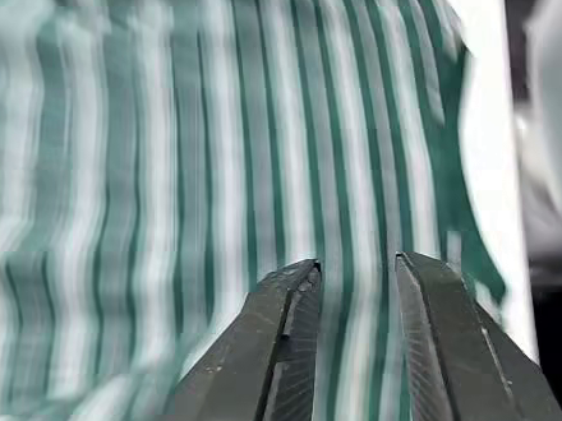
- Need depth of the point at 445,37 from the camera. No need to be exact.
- 23 cm
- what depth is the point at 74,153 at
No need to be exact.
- 22 cm
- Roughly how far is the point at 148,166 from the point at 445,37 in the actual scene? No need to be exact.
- 19 cm
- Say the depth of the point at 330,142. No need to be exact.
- 22 cm
